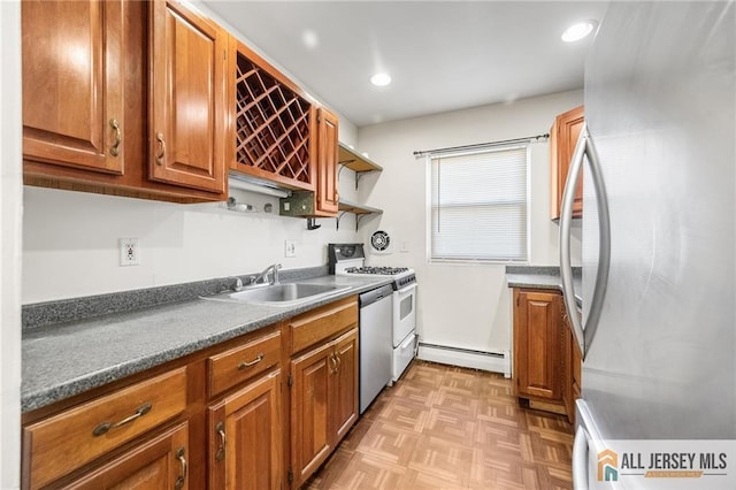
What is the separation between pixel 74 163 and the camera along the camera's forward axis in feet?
2.81

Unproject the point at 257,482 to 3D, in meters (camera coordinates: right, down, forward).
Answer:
(-0.42, 0.90, 1.11)

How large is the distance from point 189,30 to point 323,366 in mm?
1614

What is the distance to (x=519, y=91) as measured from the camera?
8.43 ft

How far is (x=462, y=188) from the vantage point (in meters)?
3.00

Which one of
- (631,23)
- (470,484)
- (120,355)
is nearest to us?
(631,23)

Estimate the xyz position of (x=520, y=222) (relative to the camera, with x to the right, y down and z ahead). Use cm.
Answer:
(145, -21, 278)

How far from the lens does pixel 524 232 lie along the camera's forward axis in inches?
109

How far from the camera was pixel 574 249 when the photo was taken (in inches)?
100

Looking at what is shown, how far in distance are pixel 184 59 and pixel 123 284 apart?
0.97 meters

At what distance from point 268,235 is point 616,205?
6.39 ft

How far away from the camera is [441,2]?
161 centimetres

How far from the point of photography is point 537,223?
106 inches

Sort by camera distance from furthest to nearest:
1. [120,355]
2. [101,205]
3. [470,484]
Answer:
[470,484]
[101,205]
[120,355]

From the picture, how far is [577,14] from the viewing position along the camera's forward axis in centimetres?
168

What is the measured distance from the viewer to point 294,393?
1.32m

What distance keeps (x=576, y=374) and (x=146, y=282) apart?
7.79 feet

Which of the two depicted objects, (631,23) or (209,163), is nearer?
(631,23)

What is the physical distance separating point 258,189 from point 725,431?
203cm

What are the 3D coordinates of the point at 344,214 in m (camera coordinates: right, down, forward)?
(-0.25, -0.33, 3.12)

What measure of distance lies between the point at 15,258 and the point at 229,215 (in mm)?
1373

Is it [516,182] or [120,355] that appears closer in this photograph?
[120,355]

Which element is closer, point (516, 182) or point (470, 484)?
point (470, 484)
